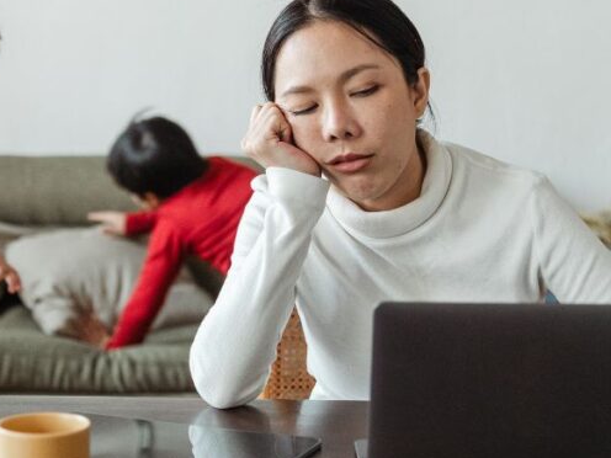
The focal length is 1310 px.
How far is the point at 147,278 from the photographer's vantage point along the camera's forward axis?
2.94 metres

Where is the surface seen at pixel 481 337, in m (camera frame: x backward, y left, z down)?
(-1.01, -0.13, 0.08)

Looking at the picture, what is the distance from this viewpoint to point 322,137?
1.51m

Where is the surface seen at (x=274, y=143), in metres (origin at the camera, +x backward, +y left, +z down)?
(-1.50, 0.04, -0.10)

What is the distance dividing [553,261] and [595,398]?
1.75 feet

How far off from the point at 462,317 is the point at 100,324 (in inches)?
84.2

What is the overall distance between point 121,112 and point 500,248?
7.25 ft

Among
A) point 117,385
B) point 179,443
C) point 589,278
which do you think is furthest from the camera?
point 117,385

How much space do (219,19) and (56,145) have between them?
0.58 meters

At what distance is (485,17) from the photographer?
3.53 m

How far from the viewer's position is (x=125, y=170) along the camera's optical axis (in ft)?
10.00

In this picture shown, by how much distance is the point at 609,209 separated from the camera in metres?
3.40

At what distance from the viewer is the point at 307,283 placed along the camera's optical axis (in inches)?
62.5

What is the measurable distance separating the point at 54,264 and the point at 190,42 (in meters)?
0.80

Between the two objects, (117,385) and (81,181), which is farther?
(81,181)

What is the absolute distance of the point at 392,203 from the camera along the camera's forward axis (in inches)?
62.7

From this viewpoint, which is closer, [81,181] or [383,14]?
[383,14]

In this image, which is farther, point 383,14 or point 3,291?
point 3,291

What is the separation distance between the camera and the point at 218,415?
1377mm

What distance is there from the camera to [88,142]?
364 cm

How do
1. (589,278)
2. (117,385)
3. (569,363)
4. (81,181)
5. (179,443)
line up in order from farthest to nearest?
(81,181), (117,385), (589,278), (179,443), (569,363)

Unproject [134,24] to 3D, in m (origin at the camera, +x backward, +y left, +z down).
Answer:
(-3.59, 0.47, -0.56)

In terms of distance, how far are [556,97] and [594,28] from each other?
208mm
